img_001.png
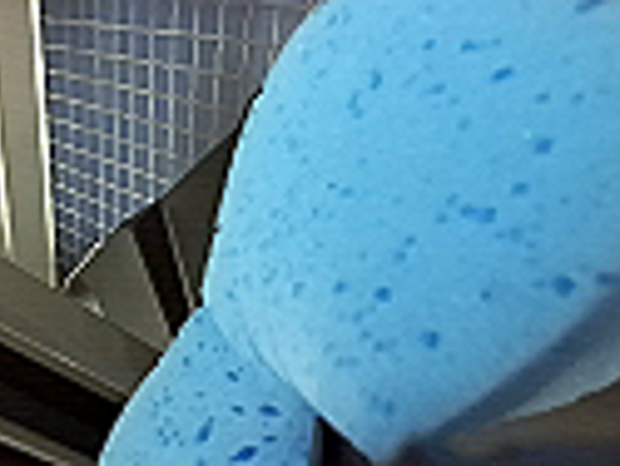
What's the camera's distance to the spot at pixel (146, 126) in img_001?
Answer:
around 82.5 cm
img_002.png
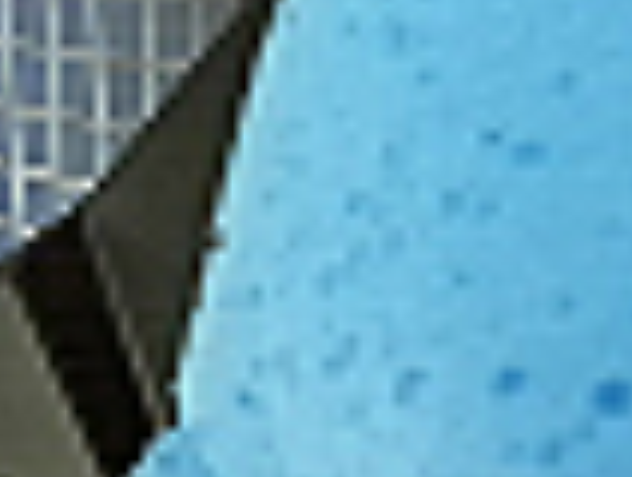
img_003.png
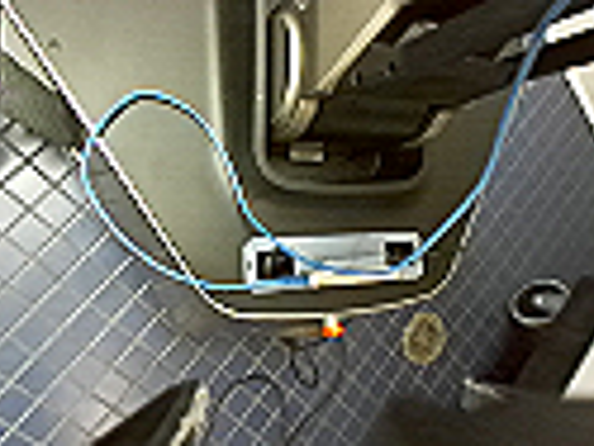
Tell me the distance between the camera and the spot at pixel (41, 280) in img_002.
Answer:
around 48.5 cm
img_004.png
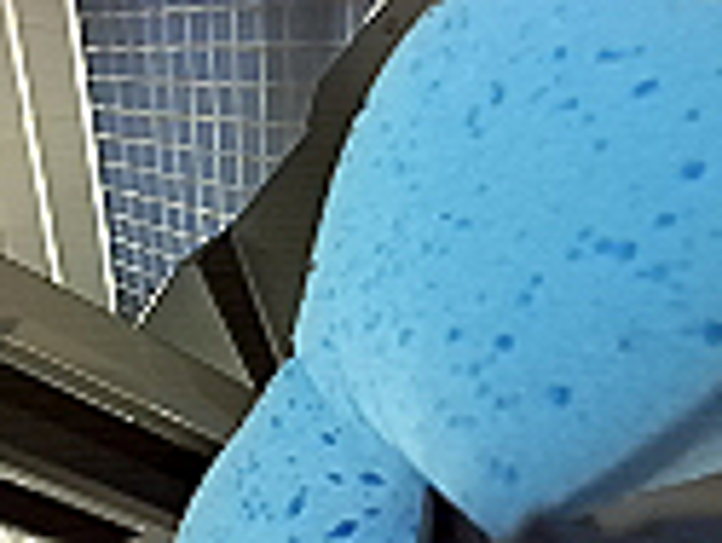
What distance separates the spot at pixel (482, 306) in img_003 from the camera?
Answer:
around 104.8 cm
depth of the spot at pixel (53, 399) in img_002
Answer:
around 46.3 cm
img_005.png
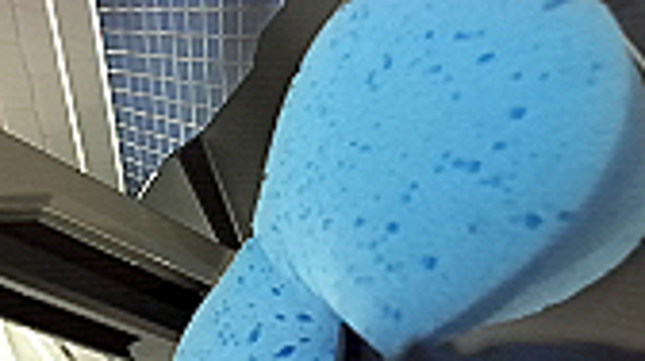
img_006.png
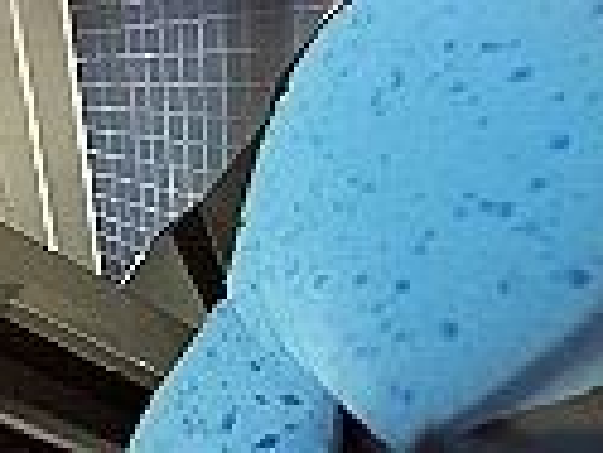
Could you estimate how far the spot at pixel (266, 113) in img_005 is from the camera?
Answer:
around 39.0 cm
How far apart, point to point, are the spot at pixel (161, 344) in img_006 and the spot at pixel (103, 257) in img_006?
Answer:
around 102.5 cm
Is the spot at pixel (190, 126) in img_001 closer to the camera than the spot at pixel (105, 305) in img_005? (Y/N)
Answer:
N
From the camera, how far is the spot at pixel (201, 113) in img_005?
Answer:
around 82.3 cm
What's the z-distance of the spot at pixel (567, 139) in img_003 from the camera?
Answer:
around 116.2 cm
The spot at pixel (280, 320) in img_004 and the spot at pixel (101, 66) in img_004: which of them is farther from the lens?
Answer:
the spot at pixel (101, 66) in img_004
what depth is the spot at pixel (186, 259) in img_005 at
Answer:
around 23.9 cm
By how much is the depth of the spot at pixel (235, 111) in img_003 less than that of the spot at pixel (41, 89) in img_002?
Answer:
46.6 cm
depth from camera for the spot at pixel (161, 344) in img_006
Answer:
around 22.7 cm
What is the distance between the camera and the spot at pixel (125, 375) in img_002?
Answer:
around 47.7 cm
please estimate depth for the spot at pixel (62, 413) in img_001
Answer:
around 22.3 cm
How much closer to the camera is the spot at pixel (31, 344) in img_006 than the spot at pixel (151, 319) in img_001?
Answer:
25.0 cm
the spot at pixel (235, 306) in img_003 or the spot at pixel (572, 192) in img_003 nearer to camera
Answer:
the spot at pixel (235, 306) in img_003
